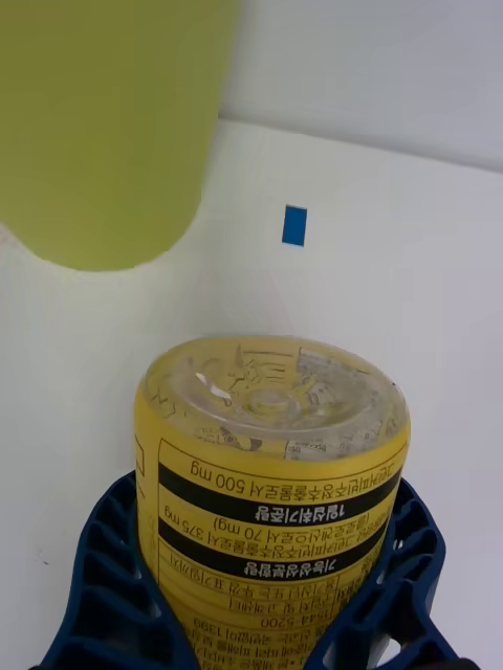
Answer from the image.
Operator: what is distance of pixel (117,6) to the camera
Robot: Around 12.4 cm
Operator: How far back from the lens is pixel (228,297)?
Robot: Around 31.2 cm
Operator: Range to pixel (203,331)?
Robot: Around 30.2 cm
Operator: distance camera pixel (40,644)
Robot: Around 23.0 cm
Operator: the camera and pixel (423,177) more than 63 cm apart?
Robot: No
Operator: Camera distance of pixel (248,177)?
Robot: Around 34.9 cm
